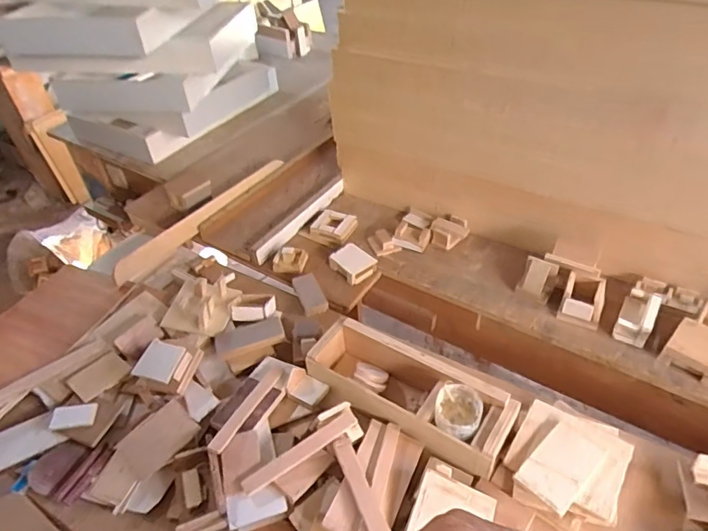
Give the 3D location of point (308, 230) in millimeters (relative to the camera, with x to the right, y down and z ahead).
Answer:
(-102, -79, 1119)

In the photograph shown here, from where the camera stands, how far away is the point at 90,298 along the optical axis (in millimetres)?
1033

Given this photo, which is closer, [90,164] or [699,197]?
[699,197]

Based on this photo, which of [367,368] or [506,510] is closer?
[506,510]

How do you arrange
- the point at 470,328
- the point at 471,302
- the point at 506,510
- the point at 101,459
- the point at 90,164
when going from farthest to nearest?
the point at 90,164
the point at 470,328
the point at 471,302
the point at 101,459
the point at 506,510

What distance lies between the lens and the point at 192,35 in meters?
1.301

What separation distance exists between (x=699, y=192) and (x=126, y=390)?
994 millimetres

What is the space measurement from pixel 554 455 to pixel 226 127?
123.6 centimetres

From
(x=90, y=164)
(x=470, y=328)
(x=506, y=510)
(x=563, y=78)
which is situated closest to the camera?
(x=506, y=510)

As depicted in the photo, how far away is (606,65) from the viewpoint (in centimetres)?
79.8

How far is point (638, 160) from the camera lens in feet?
2.771

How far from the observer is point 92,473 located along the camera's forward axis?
738 millimetres

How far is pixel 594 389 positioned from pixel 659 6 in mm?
689

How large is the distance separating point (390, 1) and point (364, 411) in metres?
0.714

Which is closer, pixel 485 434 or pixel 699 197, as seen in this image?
pixel 485 434

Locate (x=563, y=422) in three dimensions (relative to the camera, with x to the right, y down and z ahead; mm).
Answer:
(297, 222, 714)

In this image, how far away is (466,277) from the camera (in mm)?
1003

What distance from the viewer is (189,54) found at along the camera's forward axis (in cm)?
132.4

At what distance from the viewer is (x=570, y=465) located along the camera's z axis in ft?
2.171

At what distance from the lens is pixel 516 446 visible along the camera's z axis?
0.702 meters

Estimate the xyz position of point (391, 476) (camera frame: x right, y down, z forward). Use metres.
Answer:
(0.052, 0.292, 0.699)

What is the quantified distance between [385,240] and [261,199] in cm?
31.9

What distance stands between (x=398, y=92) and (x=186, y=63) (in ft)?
2.130
